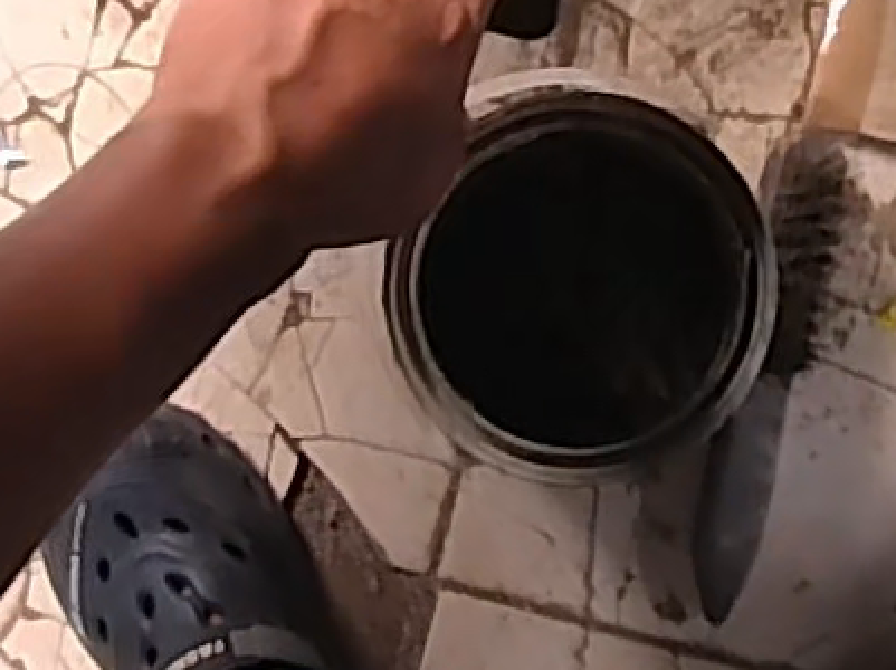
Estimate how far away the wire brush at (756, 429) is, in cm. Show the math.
Edges: (818, 134), (719, 625)
Real size parallel to the image plane ≈ 24.7 cm
Size in the image = √((818 - 719)² + (625 - 134)²) = 501 px
Focal length ≈ 1330 px
Distance from the camera = focal length × real size / size in the image = 1330 × 24.7 / 501 = 65.6 cm
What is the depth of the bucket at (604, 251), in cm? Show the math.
Edges: (575, 71), (575, 483)
Real size parallel to the image plane ≈ 18.3 cm
Size in the image = 483 - 71 = 412 px
Distance from the camera = focal length × real size / size in the image = 1330 × 18.3 / 412 = 59.1 cm
